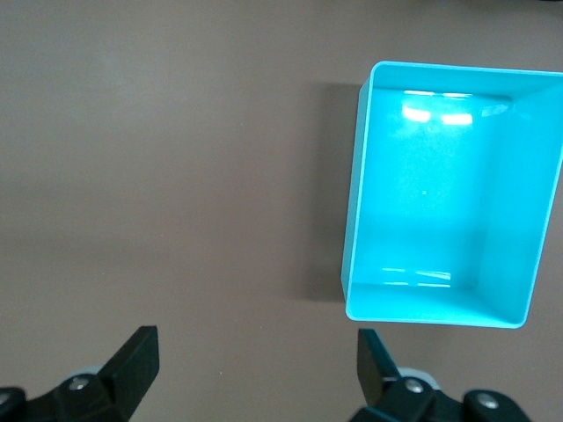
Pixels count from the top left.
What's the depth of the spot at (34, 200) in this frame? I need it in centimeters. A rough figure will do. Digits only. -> 51
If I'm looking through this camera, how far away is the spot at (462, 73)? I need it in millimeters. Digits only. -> 391
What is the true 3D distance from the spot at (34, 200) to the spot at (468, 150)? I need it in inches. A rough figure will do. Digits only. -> 26
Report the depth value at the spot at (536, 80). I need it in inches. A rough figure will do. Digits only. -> 16
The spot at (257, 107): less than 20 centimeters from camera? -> No.
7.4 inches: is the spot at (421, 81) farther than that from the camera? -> Yes.
